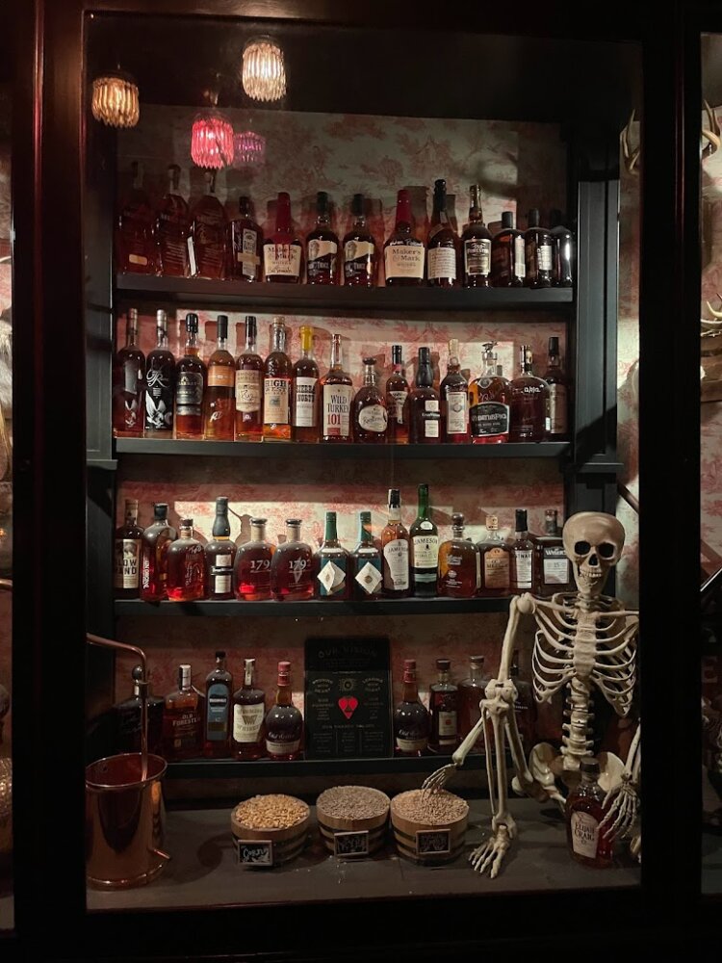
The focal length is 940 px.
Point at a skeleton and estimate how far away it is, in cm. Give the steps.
Location: (556, 664)
Edge pixels: (493, 875), (605, 514)
Span in pixels = sqrt((605 - 493)**2 + (875 - 514)**2) = 378 px
True span ~ 82.9 cm
Distance from the camera = focal length * true span / span in pixels = 940 * 82.9 / 378 = 206.2 cm
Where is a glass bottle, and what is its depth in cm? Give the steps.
Location: (128, 383)
Edge pixels: (126, 437), (132, 307)
Span in pixels = sqrt((132 - 126)**2 + (437 - 307)**2) = 130 px
True span ~ 30.4 cm
Distance from the camera = focal length * true span / span in pixels = 940 * 30.4 / 130 = 219.8 cm
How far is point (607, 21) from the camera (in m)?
1.724
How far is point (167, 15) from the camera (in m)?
1.697
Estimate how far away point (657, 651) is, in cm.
172.5
